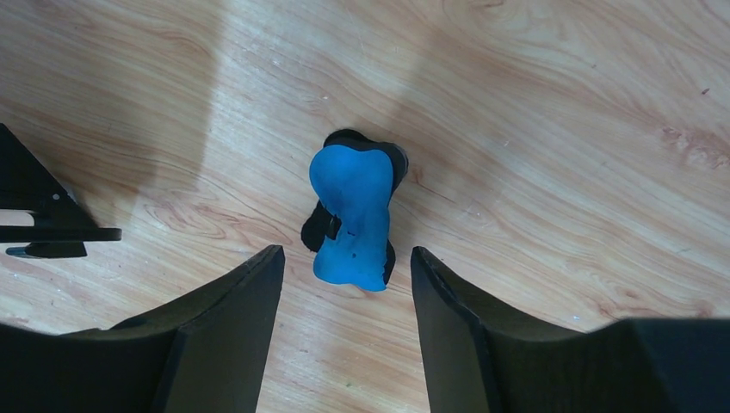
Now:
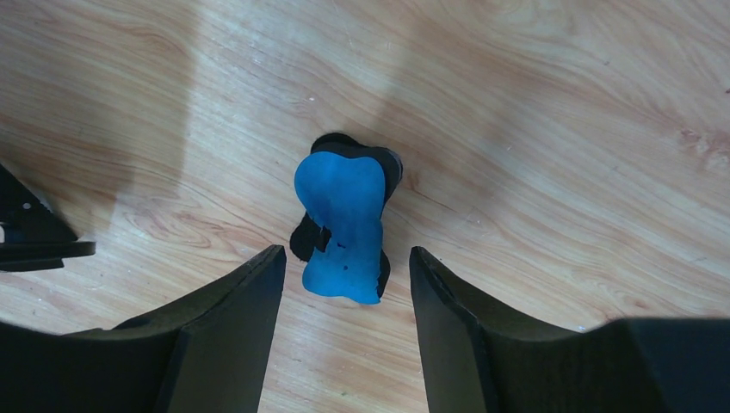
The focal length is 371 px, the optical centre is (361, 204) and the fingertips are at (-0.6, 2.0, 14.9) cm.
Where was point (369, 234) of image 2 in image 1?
[377, 223]
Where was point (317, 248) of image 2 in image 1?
[328, 236]
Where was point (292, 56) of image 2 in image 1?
[308, 58]
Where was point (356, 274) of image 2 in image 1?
[364, 262]
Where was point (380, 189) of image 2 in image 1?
[388, 180]
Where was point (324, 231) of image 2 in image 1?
[335, 221]
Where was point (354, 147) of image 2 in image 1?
[364, 142]
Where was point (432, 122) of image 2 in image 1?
[435, 120]
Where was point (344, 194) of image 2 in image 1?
[355, 184]
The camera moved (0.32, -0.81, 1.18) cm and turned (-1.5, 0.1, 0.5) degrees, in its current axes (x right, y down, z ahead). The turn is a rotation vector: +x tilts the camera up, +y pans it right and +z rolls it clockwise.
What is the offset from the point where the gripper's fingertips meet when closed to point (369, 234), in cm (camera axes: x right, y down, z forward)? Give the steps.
Same point in image 1: (377, 223)
Lens distortion: small
Corrected for the turn = (377, 223) rotated by (1.5, -0.1, -0.5) degrees = (376, 213)
Disparity in y = 213 - 234 = -21 px
Pixels from centre = 213 - 204 = 9 px
Depth = (focal length * move down - pixels from centre * move ahead) / disparity = (371 * (-0.81) - 9 * 1.18) / (-21) = (-300.51 - 10.62) / (-21) = -311.13 / (-21) = 14.8 cm
Right of the camera = (x - centre x) * depth / focal length = (369 - 361) * 14.8 / 371 = 0.3 cm
Down from the camera = (y - centre y) * depth / focal length = (234 - 204) * 14.8 / 371 = 1.2 cm
From the fingertips = (right, down, depth) - fingertips = (0.3, 1.2, 14.8) - (-0.6, 2.0, 14.9) = (0.9, -0.8, -0.1) cm
Between the fingers? maybe
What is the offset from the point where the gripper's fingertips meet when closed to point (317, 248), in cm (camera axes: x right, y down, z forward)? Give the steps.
Same point in image 1: (328, 236)
Lens distortion: small
Corrected for the turn = (328, 236) rotated by (1.5, -0.1, -0.5) degrees = (328, 227)
Disparity in y = 227 - 248 = -21 px
Pixels from centre = 227 - 204 = 23 px
Depth = (focal length * move down - pixels from centre * move ahead) / disparity = (371 * (-0.81) - 23 * 1.18) / (-21) = (-300.51 - 27.14) / (-21) = -327.65 / (-21) = 15.6 cm
Right of the camera = (x - centre x) * depth / focal length = (317 - 361) * 15.6 / 371 = -1.9 cm
Down from the camera = (y - centre y) * depth / focal length = (248 - 204) * 15.6 / 371 = 1.9 cm
From the fingertips = (right, down, depth) - fingertips = (-1.9, 1.9, 15.6) - (-0.6, 2.0, 14.9) = (-1.3, -0.1, 0.7) cm
Between the fingers? maybe
